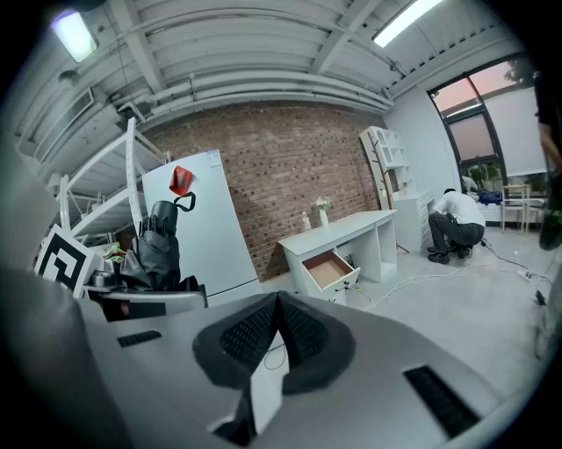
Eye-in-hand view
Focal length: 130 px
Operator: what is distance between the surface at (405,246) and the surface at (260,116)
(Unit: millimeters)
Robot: Roughly 2673 mm in a straight line.
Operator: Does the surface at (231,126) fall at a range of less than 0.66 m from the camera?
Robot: no
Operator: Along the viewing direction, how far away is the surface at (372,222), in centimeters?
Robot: Maybe 106 cm.
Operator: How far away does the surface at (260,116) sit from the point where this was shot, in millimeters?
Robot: I'd estimate 1308 mm.
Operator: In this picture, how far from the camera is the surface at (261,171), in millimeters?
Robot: Estimated at 1347 mm.
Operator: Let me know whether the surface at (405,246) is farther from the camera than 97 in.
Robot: no
